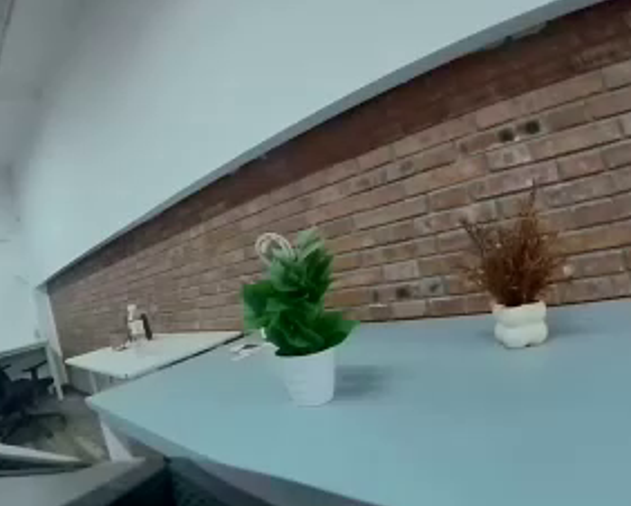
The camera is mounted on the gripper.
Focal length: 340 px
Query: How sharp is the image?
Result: Somewhat soft and blurry
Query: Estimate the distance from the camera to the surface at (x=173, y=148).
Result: about 1.36 meters
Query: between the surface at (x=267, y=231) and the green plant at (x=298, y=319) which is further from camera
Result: the surface at (x=267, y=231)
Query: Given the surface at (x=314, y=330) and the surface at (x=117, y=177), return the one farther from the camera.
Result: the surface at (x=117, y=177)
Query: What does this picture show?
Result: Two potted plants, one green and leafy and one brown and dry-looking, stand on a pale blue-grey table in front of a brick wall, with another table and a dark chair farther back.
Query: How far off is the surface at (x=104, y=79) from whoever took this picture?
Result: about 1.59 meters
